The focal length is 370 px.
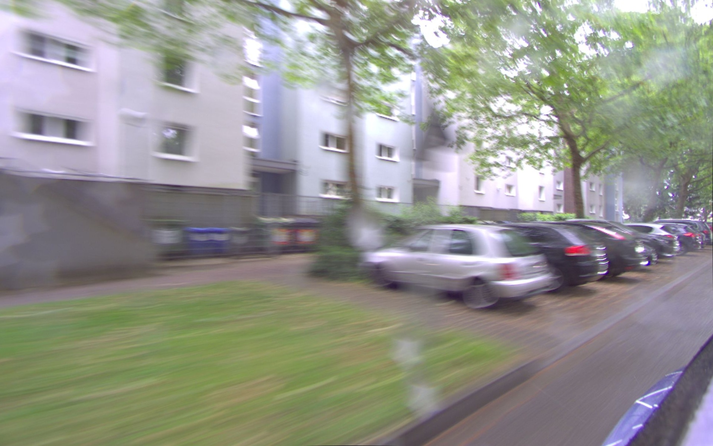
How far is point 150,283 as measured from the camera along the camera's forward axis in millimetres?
7883

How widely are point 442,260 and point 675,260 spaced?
13.3 metres

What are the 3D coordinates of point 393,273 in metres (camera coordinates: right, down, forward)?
(0.87, 1.10, 7.65)

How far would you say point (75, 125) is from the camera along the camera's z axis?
1642 cm

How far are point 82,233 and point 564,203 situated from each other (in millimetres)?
49680

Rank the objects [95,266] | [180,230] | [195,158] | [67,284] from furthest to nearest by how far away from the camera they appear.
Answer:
[195,158], [180,230], [95,266], [67,284]

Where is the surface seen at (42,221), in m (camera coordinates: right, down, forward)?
(-6.62, 0.06, 7.88)

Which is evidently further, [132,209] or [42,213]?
[132,209]

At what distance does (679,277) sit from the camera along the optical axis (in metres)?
10.0

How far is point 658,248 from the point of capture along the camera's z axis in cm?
1352

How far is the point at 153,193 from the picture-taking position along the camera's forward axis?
1276 cm

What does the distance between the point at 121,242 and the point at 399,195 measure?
62.3ft

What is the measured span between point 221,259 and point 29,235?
16.8ft

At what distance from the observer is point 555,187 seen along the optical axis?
39859 mm

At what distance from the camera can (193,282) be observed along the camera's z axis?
803 centimetres

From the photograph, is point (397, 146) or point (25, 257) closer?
point (25, 257)

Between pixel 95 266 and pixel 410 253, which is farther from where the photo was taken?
pixel 95 266

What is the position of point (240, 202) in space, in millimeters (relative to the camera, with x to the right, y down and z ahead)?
(-4492, -654, 14859)

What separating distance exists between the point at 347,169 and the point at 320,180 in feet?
37.7

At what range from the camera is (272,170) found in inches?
829

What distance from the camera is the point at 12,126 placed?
12653mm

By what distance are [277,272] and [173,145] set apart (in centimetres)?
906

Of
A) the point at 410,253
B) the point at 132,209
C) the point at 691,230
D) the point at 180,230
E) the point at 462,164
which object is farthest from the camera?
the point at 462,164
